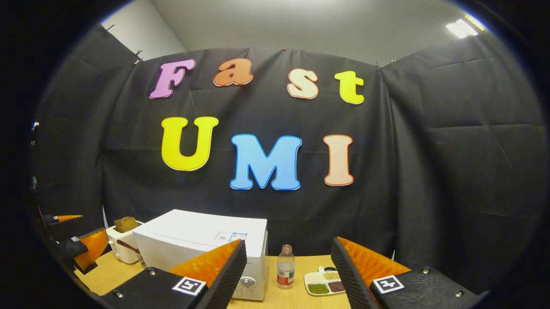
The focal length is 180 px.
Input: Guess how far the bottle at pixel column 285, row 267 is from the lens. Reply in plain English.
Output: The picture puts the bottle at pixel column 285, row 267 at a depth of 43 cm.
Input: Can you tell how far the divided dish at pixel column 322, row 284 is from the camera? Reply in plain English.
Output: Relative to the camera, the divided dish at pixel column 322, row 284 sits at a depth of 43 cm.
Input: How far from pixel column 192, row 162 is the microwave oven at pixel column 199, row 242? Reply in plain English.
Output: Measured point to point, the microwave oven at pixel column 199, row 242 and pixel column 192, row 162 are 54 cm apart.
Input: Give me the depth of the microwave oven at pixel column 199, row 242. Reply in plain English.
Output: The microwave oven at pixel column 199, row 242 lies at roughly 38 cm from the camera.
